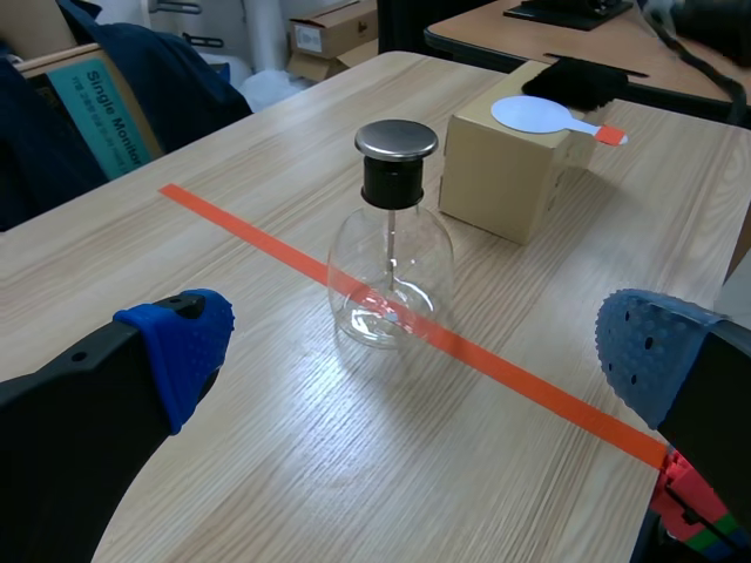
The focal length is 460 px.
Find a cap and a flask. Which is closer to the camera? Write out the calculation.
Cap: at (394, 146), depth ≈ 26.1 cm
Flask: at (392, 252), depth ≈ 30.3 cm
Comparison: 26.1 < 30.3
Closer to the camera: cap
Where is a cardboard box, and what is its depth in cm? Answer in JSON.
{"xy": [330, 32], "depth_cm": 214.0}
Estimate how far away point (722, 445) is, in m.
0.078
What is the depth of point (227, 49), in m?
2.584
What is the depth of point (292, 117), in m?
0.621
